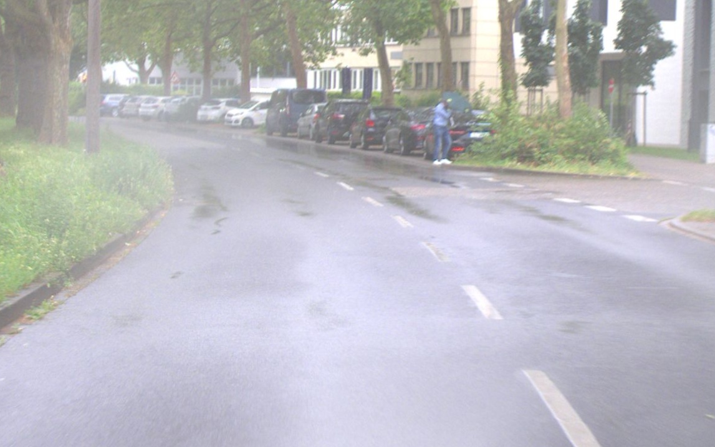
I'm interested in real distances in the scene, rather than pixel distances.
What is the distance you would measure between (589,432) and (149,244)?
46.3 ft

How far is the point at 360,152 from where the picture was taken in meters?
75.8

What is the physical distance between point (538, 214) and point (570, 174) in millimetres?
13638

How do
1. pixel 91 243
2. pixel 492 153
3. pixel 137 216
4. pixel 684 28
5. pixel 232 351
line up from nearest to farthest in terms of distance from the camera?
pixel 232 351
pixel 91 243
pixel 137 216
pixel 492 153
pixel 684 28

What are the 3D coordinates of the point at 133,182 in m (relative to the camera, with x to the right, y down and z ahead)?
(-3.08, -0.57, 29.45)

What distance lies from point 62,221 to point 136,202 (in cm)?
521

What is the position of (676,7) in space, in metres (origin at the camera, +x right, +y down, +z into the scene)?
(10.94, -7.36, 72.93)

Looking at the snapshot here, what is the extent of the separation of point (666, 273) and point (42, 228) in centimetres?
554

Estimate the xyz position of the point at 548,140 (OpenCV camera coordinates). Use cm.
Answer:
(448, -193, 4998)

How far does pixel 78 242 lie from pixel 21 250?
1782 mm

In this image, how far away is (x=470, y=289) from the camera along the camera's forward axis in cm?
1762

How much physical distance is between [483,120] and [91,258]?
37017 mm

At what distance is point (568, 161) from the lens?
1896 inches

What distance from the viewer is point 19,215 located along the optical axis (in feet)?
62.7

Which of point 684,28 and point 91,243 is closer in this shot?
point 91,243

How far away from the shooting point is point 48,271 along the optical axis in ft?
54.9

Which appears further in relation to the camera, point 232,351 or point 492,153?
point 492,153

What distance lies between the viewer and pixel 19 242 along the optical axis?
1706 cm

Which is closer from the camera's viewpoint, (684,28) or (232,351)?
(232,351)

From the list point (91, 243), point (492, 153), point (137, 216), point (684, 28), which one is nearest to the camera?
point (91, 243)

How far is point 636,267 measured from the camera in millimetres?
19853

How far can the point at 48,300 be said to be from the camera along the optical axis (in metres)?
16.1

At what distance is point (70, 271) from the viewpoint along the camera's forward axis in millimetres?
17778
